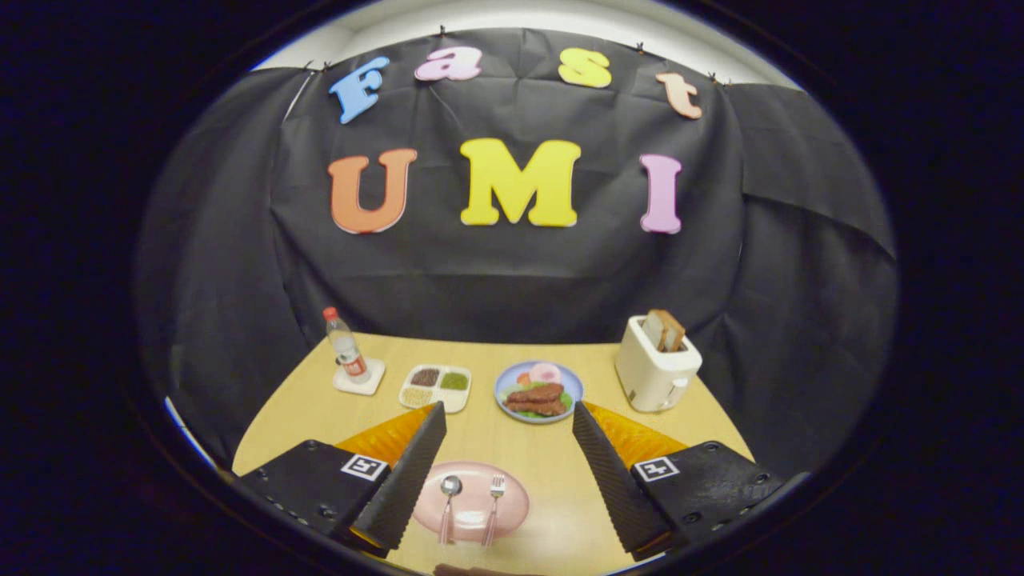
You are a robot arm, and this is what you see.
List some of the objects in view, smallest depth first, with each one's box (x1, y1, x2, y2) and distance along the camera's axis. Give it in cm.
- white toaster: [614, 316, 702, 412], 43.7 cm
- clear plastic bottle: [323, 307, 371, 383], 44.2 cm
- cooked meat: [505, 397, 566, 416], 46.2 cm
- white divided dish: [398, 364, 472, 414], 48.5 cm
- cooked meat: [508, 383, 564, 402], 50.3 cm
- bread slice: [642, 309, 667, 352], 52.8 cm
- white divided dish: [333, 357, 386, 396], 55.1 cm
- blue plate: [494, 361, 583, 424], 55.3 cm
- colorful foam letter: [327, 149, 417, 234], 66.3 cm
- colorful foam letter: [460, 138, 581, 227], 67.9 cm
- colorful foam letter: [640, 154, 682, 234], 72.7 cm

